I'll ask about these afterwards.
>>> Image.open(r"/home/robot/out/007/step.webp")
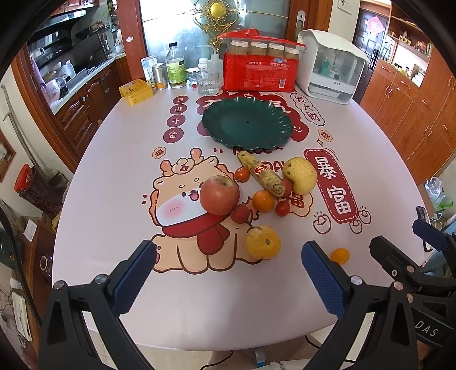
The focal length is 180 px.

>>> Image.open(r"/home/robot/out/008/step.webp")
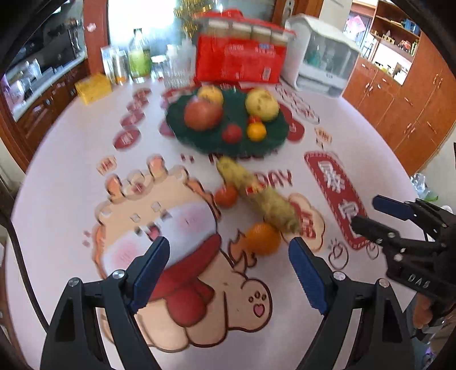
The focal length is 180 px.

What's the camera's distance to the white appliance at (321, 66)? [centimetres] 41.5 cm
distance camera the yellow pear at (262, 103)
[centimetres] 29.5 cm
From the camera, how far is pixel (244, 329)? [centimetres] 14.9 cm
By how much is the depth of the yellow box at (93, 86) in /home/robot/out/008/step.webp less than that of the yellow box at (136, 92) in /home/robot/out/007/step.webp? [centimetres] 17.1 cm
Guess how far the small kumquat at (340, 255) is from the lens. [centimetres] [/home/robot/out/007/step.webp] 24.6 cm
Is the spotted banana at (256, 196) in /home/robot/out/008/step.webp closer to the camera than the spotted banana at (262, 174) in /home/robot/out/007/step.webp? yes
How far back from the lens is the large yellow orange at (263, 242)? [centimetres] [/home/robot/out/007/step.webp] 23.8 cm
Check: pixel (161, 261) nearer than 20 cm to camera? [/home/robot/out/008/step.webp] yes
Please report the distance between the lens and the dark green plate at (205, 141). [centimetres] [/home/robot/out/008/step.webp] 27.8 cm
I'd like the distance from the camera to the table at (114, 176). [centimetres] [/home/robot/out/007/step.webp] 35.6 cm
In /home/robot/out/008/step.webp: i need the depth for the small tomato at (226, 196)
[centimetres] 21.4 cm
